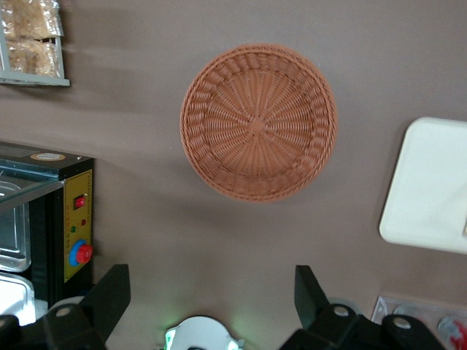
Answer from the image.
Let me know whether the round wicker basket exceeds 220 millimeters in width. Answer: Yes
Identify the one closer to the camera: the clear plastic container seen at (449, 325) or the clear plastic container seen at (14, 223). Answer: That would be the clear plastic container seen at (14, 223).
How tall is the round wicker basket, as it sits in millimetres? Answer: I'd say 59 millimeters.
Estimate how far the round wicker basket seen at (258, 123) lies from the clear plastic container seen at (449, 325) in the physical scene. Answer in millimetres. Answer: About 643 millimeters.
